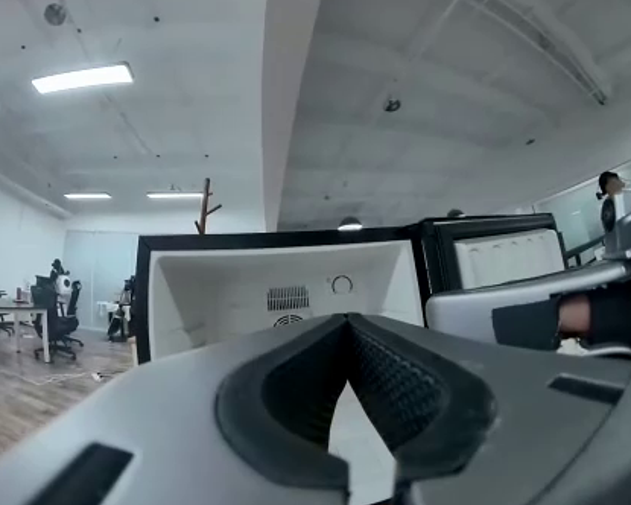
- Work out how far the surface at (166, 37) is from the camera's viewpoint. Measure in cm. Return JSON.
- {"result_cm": 155.7}
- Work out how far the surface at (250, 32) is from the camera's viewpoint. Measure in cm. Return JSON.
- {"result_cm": 167.9}
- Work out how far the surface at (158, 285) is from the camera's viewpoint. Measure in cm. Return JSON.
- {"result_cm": 29.2}
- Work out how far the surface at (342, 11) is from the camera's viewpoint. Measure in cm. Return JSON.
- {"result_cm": 140.2}
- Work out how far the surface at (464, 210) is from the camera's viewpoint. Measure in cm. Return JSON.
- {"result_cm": 505.6}
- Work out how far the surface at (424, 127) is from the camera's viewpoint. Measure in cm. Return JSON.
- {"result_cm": 309.5}
